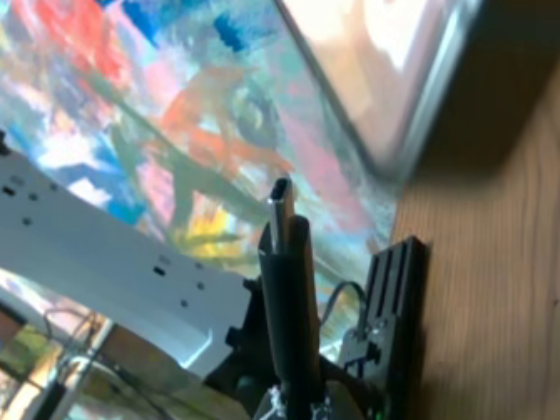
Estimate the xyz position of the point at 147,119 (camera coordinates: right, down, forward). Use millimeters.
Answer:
(-263, -179, 1097)

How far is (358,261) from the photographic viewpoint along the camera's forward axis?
1.207 m

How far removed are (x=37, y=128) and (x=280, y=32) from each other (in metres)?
0.641

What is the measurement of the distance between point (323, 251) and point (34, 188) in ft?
3.006

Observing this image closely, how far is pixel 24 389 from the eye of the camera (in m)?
2.117

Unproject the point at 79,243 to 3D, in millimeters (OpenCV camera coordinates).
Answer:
(-126, 21, 344)

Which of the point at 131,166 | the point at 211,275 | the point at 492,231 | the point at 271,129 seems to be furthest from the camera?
the point at 131,166

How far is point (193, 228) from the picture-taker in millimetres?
1309

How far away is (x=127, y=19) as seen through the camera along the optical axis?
94.4 centimetres

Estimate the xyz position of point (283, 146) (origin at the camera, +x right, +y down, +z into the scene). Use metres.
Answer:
(0.007, -0.120, 1.037)

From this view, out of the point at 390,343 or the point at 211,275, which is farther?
the point at 390,343

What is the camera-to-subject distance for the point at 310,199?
3.661ft

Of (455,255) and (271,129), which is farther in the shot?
(271,129)

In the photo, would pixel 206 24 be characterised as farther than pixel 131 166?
No

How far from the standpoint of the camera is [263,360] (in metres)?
0.365

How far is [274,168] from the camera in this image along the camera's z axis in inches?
42.71

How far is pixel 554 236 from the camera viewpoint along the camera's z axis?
0.434 meters

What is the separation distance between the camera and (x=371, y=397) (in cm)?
43.3

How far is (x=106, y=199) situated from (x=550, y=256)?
43.48 inches

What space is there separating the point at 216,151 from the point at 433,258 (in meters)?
0.641

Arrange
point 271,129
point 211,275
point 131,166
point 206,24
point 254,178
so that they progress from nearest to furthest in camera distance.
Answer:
point 211,275 < point 206,24 < point 271,129 < point 254,178 < point 131,166

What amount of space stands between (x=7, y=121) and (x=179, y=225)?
44.2 centimetres

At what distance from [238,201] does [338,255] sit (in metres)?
0.253
